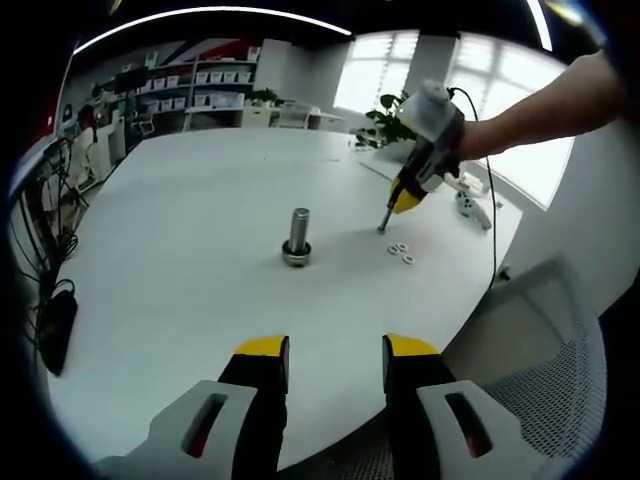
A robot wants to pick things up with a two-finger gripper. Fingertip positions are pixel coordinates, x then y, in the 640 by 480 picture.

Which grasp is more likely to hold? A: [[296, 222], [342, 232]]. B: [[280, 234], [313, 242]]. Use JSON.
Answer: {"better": "B", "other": "slips"}

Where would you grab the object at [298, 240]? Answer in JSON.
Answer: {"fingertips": [[274, 226], [322, 244]]}

